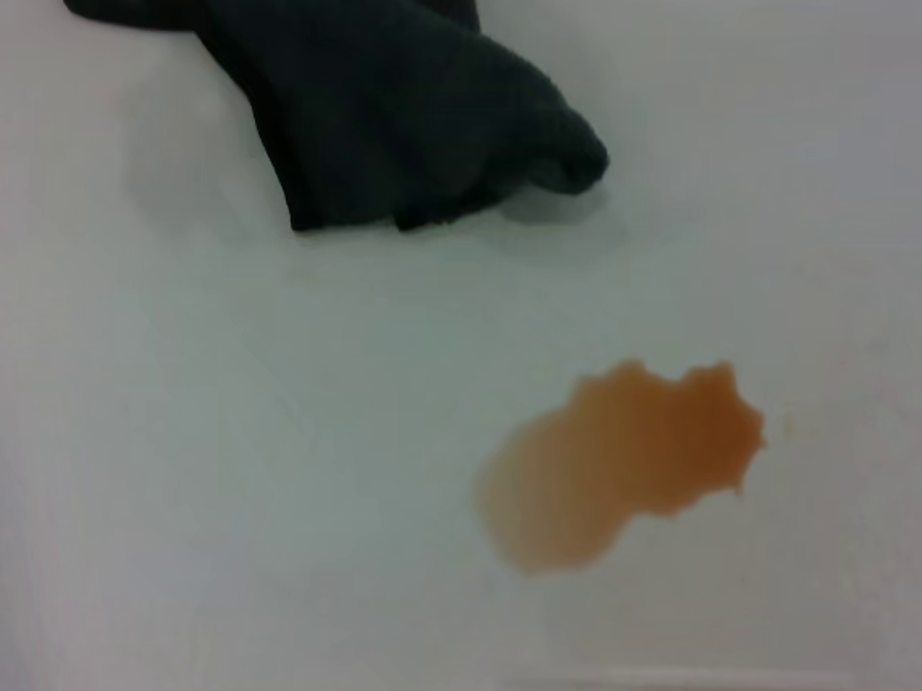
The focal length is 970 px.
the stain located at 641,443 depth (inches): 10.2
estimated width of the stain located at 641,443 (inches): 1.5
